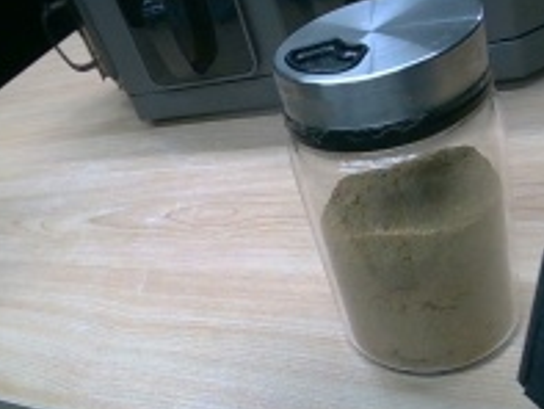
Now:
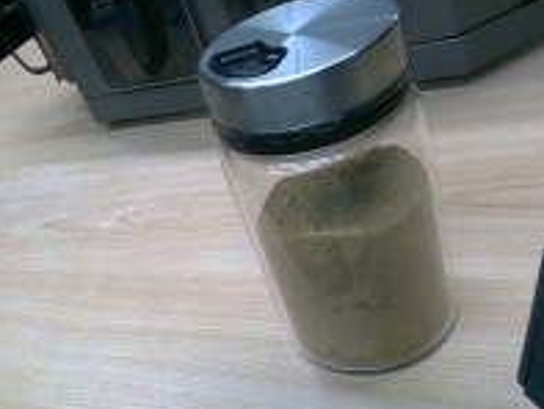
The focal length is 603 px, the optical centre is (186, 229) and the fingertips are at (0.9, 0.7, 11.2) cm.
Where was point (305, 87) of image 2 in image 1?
[386, 84]
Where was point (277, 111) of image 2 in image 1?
[356, 109]
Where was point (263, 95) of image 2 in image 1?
[343, 92]
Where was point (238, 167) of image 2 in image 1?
[309, 163]
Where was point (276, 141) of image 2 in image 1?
[355, 138]
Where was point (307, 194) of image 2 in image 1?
[373, 194]
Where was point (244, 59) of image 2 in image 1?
[320, 56]
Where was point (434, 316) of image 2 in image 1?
[501, 318]
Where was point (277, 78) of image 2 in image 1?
[358, 75]
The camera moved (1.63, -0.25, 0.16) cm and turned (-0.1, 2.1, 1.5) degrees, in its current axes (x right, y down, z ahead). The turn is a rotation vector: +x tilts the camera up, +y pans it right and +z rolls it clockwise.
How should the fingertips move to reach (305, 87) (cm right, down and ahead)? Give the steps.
Same point in image 1: (386, 84)
Lens distortion: small
With the camera's turn undone = (386, 84) rotated by (0.1, -2.1, -1.5) degrees = (358, 80)
Parallax in x = 358 - 305 = 53 px
Pixels from centre = 358 - 186 = 172 px
Depth = (focal length · move right - pixels from centre · move ahead) / parallax = (603 · 1.63 - 172 · 0.16) / 53 = (982.89 - 27.52) / 53 = 955.37 / 53 = 18.0 cm
Right of the camera = (x - centre x) · depth / focal length = (305 - 186) · 18.0 / 603 = 3.6 cm
Down from the camera = (y - centre y) · depth / focal length = (87 - 229) · 18.0 / 603 = -4.2 cm
From the fingertips = (right, down, depth) - fingertips = (3.6, -4.2, 18.0) - (0.9, 0.7, 11.2) = (2.7, -4.9, 6.8) cm
Is that point where the fingertips would close? no
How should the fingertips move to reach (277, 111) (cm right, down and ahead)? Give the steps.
Same point in image 1: (356, 109)
Lens distortion: small
With the camera's turn undone = (356, 109) rotated by (0.1, -2.1, -1.5) degrees = (329, 105)
Parallax in x = 329 - 277 = 52 px
Pixels from centre = 329 - 186 = 143 px
Depth = (focal length · move right - pixels from centre · move ahead) / parallax = (603 · 1.63 - 143 · 0.16) / 52 = (982.89 - 22.88) / 52 = 960.01 / 52 = 18.5 cm
Right of the camera = (x - centre x) · depth / focal length = (277 - 186) · 18.5 / 603 = 2.8 cm
Down from the camera = (y - centre y) · depth / focal length = (111 - 229) · 18.5 / 603 = -3.6 cm
From the fingertips = (right, down, depth) - fingertips = (2.8, -3.6, 18.5) - (0.9, 0.7, 11.2) = (1.9, -4.3, 7.3) cm
Is that point where the fingertips would close? no
